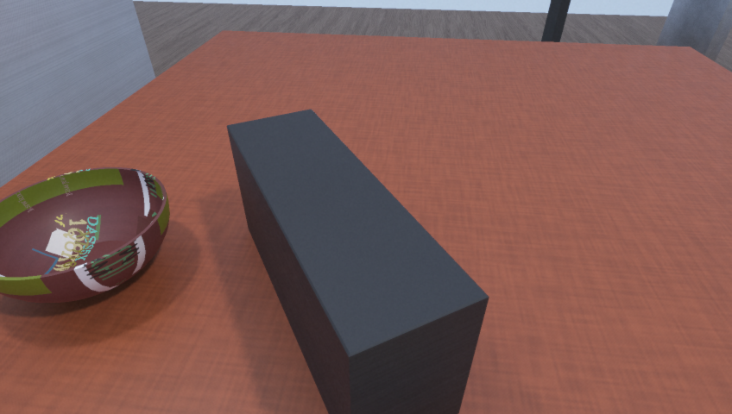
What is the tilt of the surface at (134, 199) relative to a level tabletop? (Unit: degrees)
60 deg

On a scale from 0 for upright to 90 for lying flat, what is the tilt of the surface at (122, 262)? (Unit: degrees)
9 deg

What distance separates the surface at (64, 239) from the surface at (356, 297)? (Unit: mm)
274 mm

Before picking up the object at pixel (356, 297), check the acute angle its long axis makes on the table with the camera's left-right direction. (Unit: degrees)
64 deg

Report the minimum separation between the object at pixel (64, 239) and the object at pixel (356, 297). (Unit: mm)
50 mm

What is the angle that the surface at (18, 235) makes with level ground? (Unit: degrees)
60 deg

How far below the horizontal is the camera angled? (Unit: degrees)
37 deg

